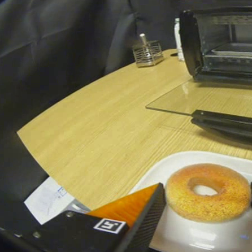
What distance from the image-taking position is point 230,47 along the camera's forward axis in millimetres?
312

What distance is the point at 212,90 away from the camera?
1.002ft

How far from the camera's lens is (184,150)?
21.7 cm

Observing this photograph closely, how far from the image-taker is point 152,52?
0.595m

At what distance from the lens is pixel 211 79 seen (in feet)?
0.985

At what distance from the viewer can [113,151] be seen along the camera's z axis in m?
0.271

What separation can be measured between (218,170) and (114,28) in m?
1.078

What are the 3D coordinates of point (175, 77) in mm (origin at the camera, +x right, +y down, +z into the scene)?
(117, -140, 436)

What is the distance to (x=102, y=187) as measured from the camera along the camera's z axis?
219 mm

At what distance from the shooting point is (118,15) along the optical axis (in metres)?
0.914

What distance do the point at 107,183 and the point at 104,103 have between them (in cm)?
25.9

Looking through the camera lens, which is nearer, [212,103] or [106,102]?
[212,103]

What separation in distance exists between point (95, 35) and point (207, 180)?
3.411ft

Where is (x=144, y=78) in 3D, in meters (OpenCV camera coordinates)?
(0.045, -0.149, 0.503)

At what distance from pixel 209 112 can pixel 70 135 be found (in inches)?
10.98

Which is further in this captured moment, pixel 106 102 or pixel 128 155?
pixel 106 102

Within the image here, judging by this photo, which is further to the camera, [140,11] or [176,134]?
[140,11]

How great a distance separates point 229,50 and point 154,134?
244 millimetres

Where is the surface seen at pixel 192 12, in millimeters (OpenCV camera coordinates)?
(90, -229, 254)

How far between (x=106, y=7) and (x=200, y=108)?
3.225 ft

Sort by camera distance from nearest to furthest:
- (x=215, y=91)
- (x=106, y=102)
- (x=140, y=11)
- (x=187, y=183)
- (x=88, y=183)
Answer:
(x=187, y=183), (x=88, y=183), (x=215, y=91), (x=106, y=102), (x=140, y=11)

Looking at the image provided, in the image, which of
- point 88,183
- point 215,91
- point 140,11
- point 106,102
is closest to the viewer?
point 88,183

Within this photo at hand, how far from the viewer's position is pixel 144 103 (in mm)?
364
